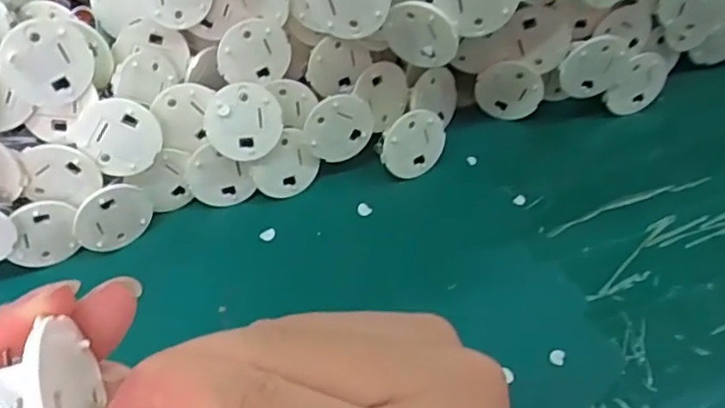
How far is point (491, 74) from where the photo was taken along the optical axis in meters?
0.365

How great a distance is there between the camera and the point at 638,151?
374 mm

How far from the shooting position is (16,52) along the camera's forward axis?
0.266m

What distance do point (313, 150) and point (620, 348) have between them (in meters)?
0.182

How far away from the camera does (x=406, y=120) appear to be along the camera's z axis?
0.334 m

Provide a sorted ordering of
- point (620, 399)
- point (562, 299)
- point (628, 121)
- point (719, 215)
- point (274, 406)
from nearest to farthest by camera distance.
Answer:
point (274, 406) < point (620, 399) < point (562, 299) < point (719, 215) < point (628, 121)

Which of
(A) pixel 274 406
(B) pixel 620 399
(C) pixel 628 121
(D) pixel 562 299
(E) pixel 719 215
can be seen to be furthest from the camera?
(C) pixel 628 121

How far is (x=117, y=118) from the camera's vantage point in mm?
298

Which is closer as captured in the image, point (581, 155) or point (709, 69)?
point (581, 155)

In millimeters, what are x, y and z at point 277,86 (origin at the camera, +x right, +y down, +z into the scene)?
(-46, -64, 337)

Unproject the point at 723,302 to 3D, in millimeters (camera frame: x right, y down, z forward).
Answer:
(178, 49, 305)

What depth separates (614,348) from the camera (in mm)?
290

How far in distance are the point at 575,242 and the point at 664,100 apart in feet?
0.448

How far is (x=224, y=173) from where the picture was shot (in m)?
0.334

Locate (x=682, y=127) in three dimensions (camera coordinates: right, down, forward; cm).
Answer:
(19.9, -4.7, 38.5)

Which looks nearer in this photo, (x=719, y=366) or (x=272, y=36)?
(x=719, y=366)

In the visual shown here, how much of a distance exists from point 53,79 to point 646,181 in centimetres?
31.5

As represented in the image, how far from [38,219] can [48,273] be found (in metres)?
0.035

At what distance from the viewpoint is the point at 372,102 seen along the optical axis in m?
0.347

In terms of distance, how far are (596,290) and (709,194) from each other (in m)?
0.097

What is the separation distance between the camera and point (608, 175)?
0.358 m

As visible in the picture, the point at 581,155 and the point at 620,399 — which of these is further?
the point at 581,155

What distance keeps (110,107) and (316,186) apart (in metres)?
0.113
